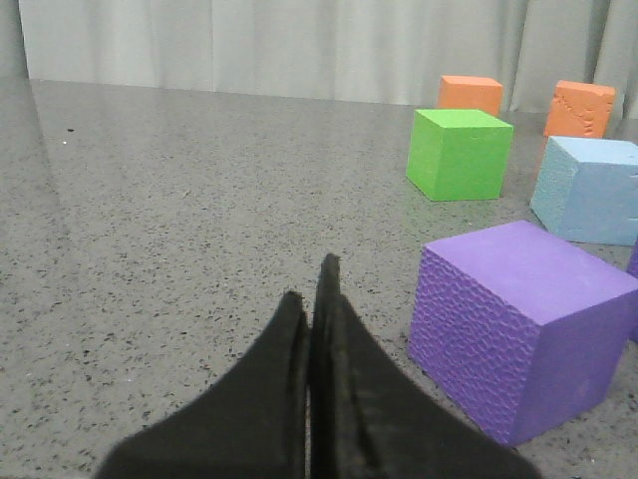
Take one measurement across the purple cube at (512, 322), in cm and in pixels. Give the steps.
Actual span ≈ 8.3 cm
Endpoints: (466, 412), (557, 237)
Span in pixels = √((557 - 466)² + (412 - 237)²) = 197 px
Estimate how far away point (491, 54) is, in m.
0.696
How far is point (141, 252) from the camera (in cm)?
30.2
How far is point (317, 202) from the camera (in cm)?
38.7
